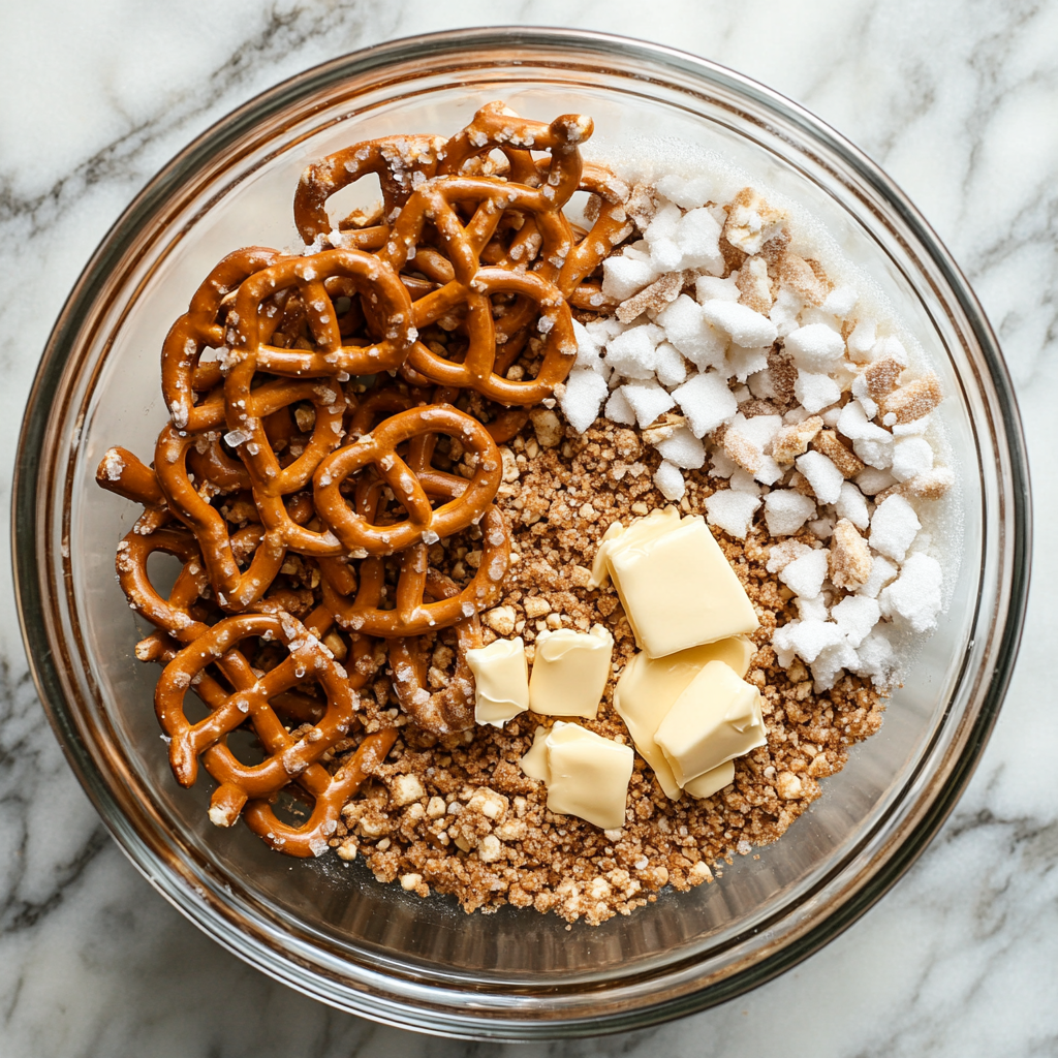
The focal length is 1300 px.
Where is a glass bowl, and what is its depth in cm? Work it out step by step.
Location: (347, 902)
Edge pixels: (251, 102), (740, 992)
Size in pixels = √((740 − 251)² + (992 − 102)²) = 1015 px
Real size ≈ 22.8 cm
Depth = focal length × real size / size in pixels = 1300 × 22.8 / 1015 = 29.2 cm
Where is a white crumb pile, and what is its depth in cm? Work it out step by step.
Location: (777, 416)
Edge pixels: (632, 188), (912, 636)
Size in pixels = √((912 − 632)² + (636 − 188)²) = 528 px
Real size ≈ 11.6 cm
Depth = focal length × real size / size in pixels = 1300 × 11.6 / 528 = 28.6 cm
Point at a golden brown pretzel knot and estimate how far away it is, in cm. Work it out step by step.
Location: (487, 284)
Edge pixels: (455, 177), (525, 403)
Size in pixels = √((525 − 455)² + (403 − 177)²) = 237 px
Real size ≈ 5.0 cm
Depth = focal length × real size / size in pixels = 1300 × 5.0 / 237 = 27.4 cm
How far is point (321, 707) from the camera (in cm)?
29.1
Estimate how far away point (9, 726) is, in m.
0.312
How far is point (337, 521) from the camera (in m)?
0.270
